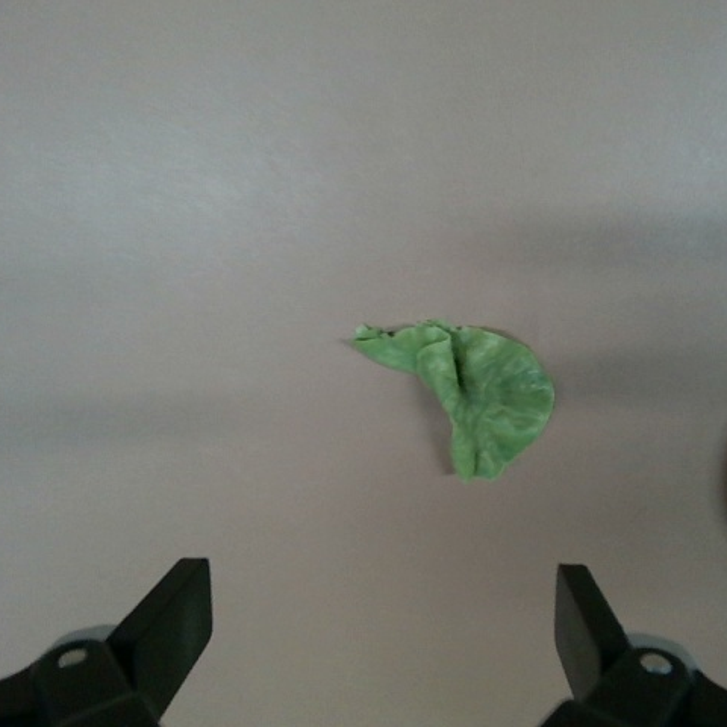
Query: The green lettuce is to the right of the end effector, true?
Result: Yes.
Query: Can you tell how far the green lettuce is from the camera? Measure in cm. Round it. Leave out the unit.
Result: 41
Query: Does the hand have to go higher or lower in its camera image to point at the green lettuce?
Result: up
